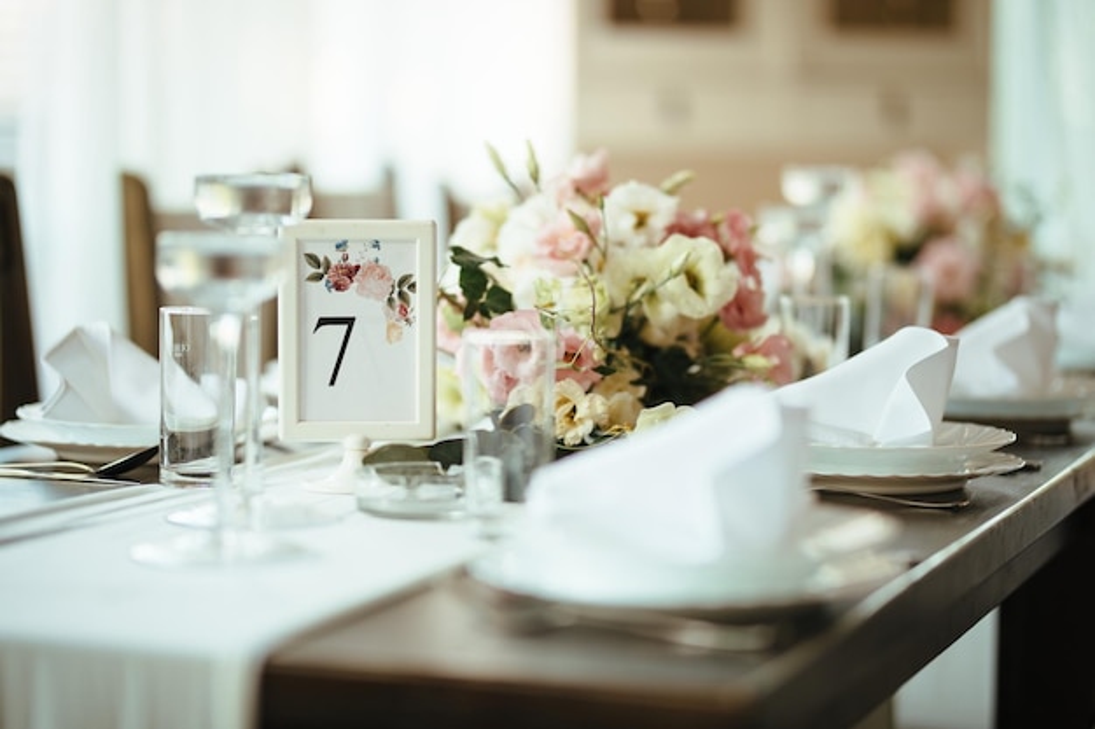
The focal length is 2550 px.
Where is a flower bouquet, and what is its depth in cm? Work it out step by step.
Position in the image: (613, 294)
Edge pixels: (452, 245), (788, 350)
Span in pixels = √((788 − 452)² + (350 − 245)²) = 352 px
Actual span ≈ 30.7 cm
Depth = focal length × actual span / span in pixels = 2550 × 30.7 / 352 = 222.4 cm
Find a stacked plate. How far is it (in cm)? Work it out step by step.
Position in the image: (917, 462)
Edge pixels: (810, 472), (1020, 458)
Span in pixels = √((1020 − 810)² + (472 − 458)²) = 210 px
Actual span ≈ 16.9 cm
Depth = focal length × actual span / span in pixels = 2550 × 16.9 / 210 = 205.2 cm
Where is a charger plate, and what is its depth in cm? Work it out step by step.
Position in the image: (704, 588)
Edge pixels: (476, 581), (903, 563)
Span in pixels = √((903 − 476)² + (581 − 563)²) = 427 px
Actual span ≈ 26.2 cm
Depth = focal length × actual span / span in pixels = 2550 × 26.2 / 427 = 156.5 cm
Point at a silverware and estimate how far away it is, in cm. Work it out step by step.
Position in the image: (641, 626)
Edge pixels: (494, 612), (781, 637)
Span in pixels = √((781 − 494)² + (637 − 612)²) = 288 px
Actual span ≈ 17.2 cm
Depth = focal length × actual span / span in pixels = 2550 × 17.2 / 288 = 152.3 cm
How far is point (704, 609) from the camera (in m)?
1.518
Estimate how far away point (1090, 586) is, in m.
2.831
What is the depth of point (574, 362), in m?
2.137
